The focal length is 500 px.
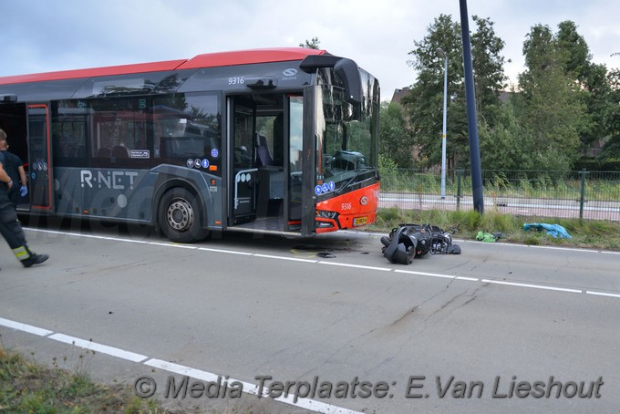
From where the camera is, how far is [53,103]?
37.6ft

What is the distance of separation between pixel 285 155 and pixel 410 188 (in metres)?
6.34

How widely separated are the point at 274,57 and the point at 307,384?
661 cm

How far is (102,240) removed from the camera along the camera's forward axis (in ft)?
34.5

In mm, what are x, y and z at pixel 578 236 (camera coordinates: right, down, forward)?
(6059, 669, 11383)

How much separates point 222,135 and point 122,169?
103 inches

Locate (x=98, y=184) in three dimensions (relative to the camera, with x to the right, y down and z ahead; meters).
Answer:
(-4.57, -0.48, 10.91)

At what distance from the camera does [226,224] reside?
31.6 feet

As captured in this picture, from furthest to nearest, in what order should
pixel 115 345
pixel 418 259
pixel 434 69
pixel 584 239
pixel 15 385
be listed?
pixel 434 69
pixel 584 239
pixel 418 259
pixel 115 345
pixel 15 385

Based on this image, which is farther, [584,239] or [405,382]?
[584,239]

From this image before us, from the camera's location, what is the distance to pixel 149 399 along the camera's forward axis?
344 cm

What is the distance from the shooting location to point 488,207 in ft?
42.5

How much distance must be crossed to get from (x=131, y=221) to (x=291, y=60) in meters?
4.79

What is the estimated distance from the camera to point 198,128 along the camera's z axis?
31.8ft

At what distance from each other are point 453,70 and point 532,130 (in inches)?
317

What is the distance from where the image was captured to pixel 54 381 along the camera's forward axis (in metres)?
3.61

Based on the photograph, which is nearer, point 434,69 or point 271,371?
point 271,371

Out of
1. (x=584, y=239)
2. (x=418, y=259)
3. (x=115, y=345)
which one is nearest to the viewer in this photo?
(x=115, y=345)

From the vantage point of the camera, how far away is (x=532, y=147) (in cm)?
3916

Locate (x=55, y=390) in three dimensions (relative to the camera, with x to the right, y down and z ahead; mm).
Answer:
(-1747, 1259, 3457)

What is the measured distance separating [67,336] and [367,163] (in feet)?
20.8

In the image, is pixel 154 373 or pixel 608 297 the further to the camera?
pixel 608 297

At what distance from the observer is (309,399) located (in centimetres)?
366
